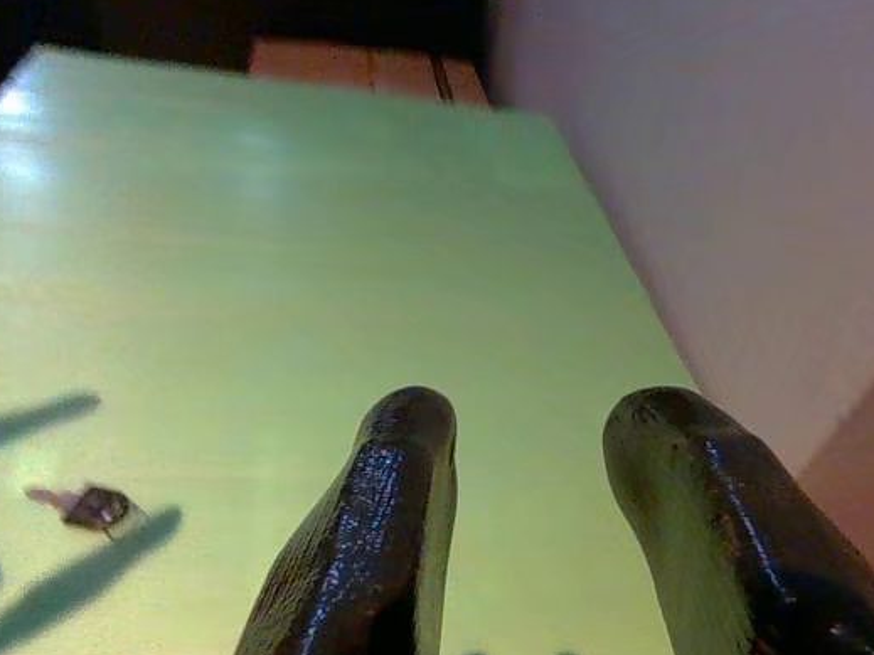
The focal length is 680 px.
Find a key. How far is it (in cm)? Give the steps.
Pixel: (95, 507)
Opposite edges: (30, 490), (125, 517)
Size in pixels = sqrt((125 - 30)**2 + (517 - 490)**2) = 99 px
Physical size ~ 4.0 cm
Depth = focal length * physical size / size in pixels = 680 * 4.0 / 99 = 27.5 cm
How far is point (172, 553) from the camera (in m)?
0.260
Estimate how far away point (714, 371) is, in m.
0.428
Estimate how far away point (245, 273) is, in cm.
38.5
